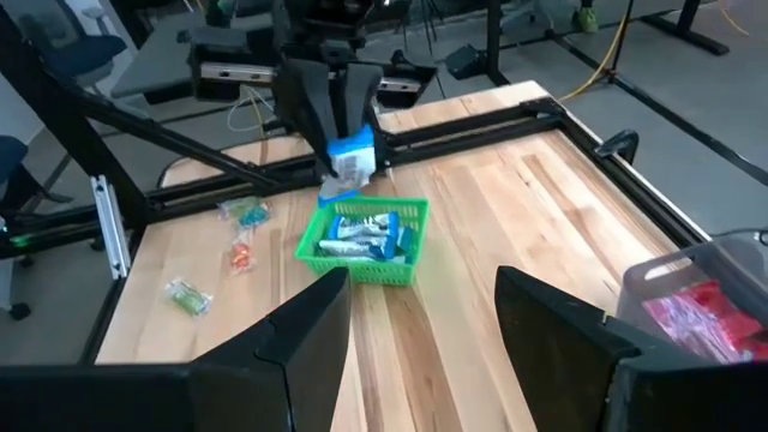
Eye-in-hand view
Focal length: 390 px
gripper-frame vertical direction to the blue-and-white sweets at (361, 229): Down.
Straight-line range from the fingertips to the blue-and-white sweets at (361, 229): 0.389 meters.
